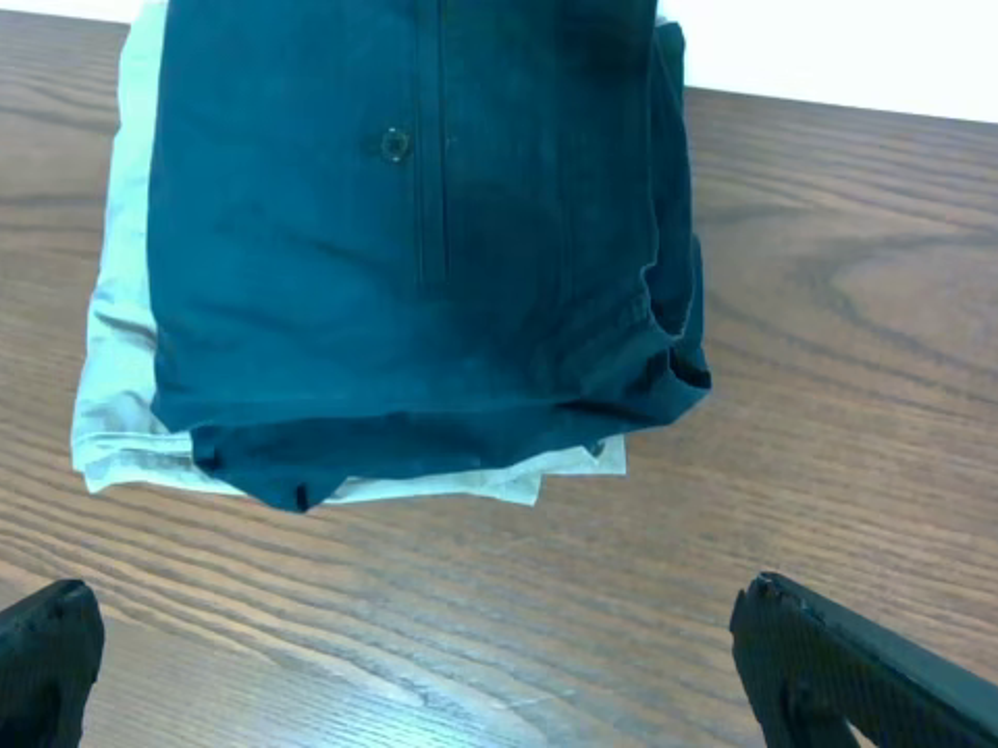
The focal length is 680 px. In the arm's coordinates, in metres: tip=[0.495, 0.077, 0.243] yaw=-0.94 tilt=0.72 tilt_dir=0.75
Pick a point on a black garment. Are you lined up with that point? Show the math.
Black garment: pixel (425, 250)
Where the gripper would land if lowered straight down: (470, 574)
Gap right in the picture: about -0.015 m
Gap up in the picture: about 0.137 m
Picture right, in the arm's axes = (cos(yaw), sin(yaw)) = (cos(-0.94), sin(-0.94)) = (0.590, -0.808)
Picture up, in the arm's axes = (-sin(yaw), cos(yaw)) = (0.808, 0.590)
Move = gap right * picture right + gap up * picture up = -0.015 * (0.590, -0.808) + 0.137 * (0.808, 0.590) = (0.102, 0.093) m
Target = tip + move = (0.495, 0.077) + (0.102, 0.093) = (0.597, 0.170) m
Length of the move = sqrt(0.102^2 + 0.093^2) = 0.138 m
Lined up (within 0.02 m)? 0.138 >= 0.02, so no
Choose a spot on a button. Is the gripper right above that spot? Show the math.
Button: pixel (398, 144)
Where the gripper would land if lowered straight down: (470, 574)
Gap right in the picture: about -0.026 m
Gap up in the picture: about 0.185 m
Picture right, in the arm's axes = (cos(yaw), sin(yaw)) = (cos(-0.94), sin(-0.94)) = (0.590, -0.808)
Picture up, in the arm's axes = (-sin(yaw), cos(yaw)) = (0.808, 0.590)
Move = gap right * picture right + gap up * picture up = -0.026 * (0.590, -0.808) + 0.185 * (0.808, 0.590) = (0.134, 0.130) m
Target = tip + move = (0.495, 0.077) + (0.134, 0.130) = (0.629, 0.207) m
Length of the move = sqrt(0.134^2 + 0.130^2) = 0.187 m
Lined up (within 0.02 m)? 0.187 >= 0.02, so no
